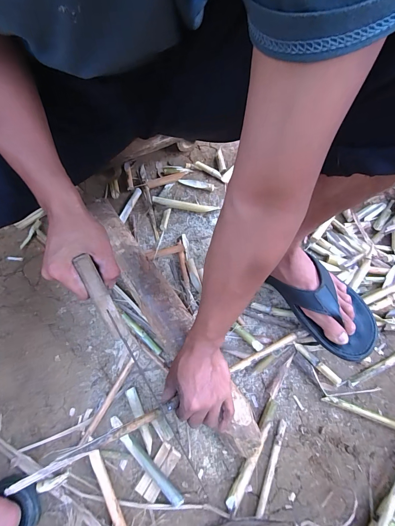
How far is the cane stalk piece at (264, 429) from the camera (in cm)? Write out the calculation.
Edge pixels: (291, 352), (230, 513)
Actual size ≈ 28.2 cm
Size in pixels = sqrt((291 - 230)^2 + (513 - 352)^2) = 172 px
Focal length ≈ 280 px
Distance from the camera = focal length * actual size / size in pixels = 280 * 28.2 / 172 = 45.9 cm
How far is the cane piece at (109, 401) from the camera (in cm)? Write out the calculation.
Edge pixels: (133, 359), (80, 445)
Actual size ≈ 17.2 cm
Size in pixels = sqrt((133 - 80)^2 + (445 - 359)^2) = 101 px
Distance from the camera = focal length * actual size / size in pixels = 280 * 17.2 / 101 = 47.7 cm
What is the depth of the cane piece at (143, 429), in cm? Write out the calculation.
Edge pixels: (128, 389), (151, 451)
Actual size ≈ 11.1 cm
Size in pixels = sqrt((151 - 128)^2 + (451 - 389)^2) = 66 px
Distance from the camera = focal length * actual size / size in pixels = 280 * 11.1 / 66 = 47.1 cm
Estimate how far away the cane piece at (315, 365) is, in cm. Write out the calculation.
Edge pixels: (295, 343), (340, 385)
Actual size ≈ 10.6 cm
Size in pixels = sqrt((340 - 295)^2 + (385 - 343)^2) = 62 px
Distance from the camera = focal length * actual size / size in pixels = 280 * 10.6 / 62 = 47.9 cm
